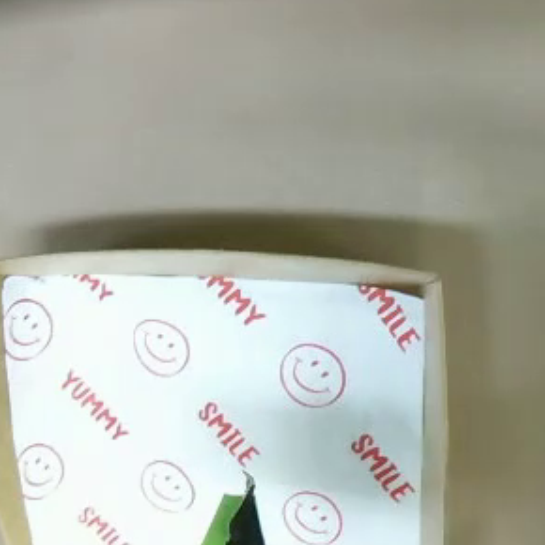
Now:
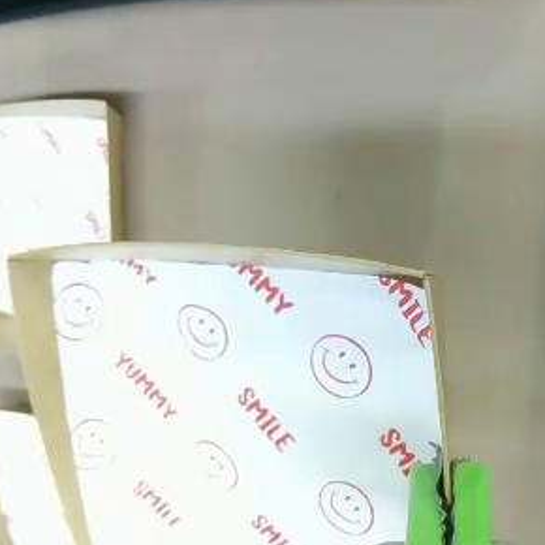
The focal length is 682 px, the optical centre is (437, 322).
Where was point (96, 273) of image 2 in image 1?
moved
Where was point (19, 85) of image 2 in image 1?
out of view
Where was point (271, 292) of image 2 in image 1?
moved
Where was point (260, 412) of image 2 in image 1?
moved
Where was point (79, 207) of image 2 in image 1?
out of view
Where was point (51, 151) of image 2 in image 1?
out of view
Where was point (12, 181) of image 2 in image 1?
out of view
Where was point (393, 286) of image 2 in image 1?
moved
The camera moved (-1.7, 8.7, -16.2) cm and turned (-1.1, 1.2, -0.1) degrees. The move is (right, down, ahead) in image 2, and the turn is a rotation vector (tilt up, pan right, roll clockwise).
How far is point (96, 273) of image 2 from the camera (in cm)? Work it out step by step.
In image 1: it moved, so can't triangulate
Estimated depth ~ 17.7 cm
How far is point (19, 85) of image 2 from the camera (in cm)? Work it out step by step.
In image 1: out of view, so can't triangulate
Estimated depth ~ 34.2 cm
